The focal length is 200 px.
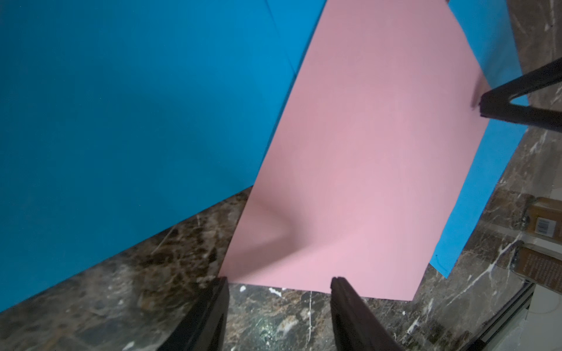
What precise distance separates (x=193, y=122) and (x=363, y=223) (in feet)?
0.382

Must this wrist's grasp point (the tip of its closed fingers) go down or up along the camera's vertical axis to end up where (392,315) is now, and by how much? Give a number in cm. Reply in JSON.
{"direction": "down", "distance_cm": 6.6}

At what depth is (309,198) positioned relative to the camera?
0.109 metres

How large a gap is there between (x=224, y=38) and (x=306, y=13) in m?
0.039

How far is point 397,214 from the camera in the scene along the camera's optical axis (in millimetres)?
145

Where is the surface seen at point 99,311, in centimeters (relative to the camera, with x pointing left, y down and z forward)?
(7.1, 5.0, 7.7)

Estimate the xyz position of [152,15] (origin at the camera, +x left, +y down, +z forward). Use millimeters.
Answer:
(42, -51, 66)

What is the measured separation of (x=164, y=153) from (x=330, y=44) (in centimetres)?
8.7

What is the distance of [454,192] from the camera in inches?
6.83

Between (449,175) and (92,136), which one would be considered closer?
(92,136)

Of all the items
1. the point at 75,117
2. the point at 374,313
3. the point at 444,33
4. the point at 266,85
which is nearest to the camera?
the point at 75,117

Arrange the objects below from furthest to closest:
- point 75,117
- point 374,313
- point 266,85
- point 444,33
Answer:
1. point 374,313
2. point 444,33
3. point 266,85
4. point 75,117

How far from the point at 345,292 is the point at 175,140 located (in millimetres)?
89

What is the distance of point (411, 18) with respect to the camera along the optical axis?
11.3 centimetres

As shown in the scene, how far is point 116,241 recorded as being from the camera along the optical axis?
74 mm

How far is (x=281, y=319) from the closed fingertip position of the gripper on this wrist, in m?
0.039

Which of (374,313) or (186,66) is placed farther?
(374,313)

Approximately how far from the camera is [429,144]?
0.143 meters

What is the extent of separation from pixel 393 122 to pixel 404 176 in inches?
1.57

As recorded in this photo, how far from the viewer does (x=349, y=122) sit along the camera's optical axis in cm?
10.9

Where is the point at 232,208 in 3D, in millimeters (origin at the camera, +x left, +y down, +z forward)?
(21, 14, 92)

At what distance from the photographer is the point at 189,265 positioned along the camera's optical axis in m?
0.089

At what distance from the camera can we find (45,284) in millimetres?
68

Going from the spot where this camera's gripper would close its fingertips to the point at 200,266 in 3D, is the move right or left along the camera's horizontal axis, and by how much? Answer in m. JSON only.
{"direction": "left", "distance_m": 0.036}

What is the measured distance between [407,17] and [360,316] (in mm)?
144

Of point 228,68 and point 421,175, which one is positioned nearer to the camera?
point 228,68

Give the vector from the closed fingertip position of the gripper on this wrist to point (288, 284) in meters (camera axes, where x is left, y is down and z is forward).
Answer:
(-0.005, 0.009, 0.020)
